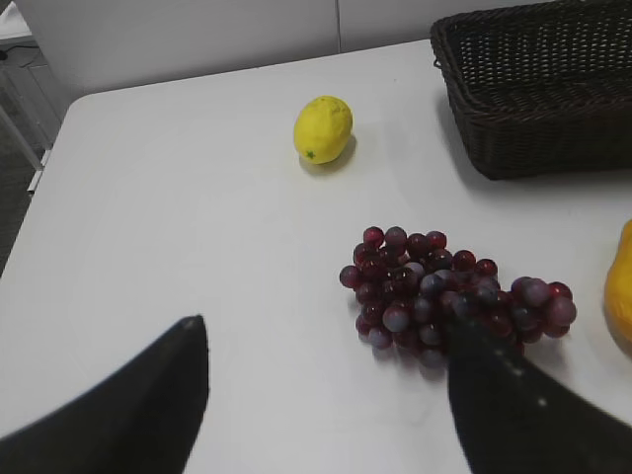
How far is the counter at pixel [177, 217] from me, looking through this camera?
49.7 centimeters

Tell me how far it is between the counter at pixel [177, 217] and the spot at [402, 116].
28.0 centimeters

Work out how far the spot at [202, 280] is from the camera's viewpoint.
43.8 centimeters

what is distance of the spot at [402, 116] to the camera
56.8 centimeters

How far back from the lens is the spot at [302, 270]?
43.3 centimeters

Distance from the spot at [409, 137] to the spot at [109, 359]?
36.9 centimeters

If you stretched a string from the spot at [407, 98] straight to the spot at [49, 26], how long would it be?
46.1 centimeters

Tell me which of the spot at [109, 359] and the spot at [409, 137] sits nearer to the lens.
the spot at [109, 359]

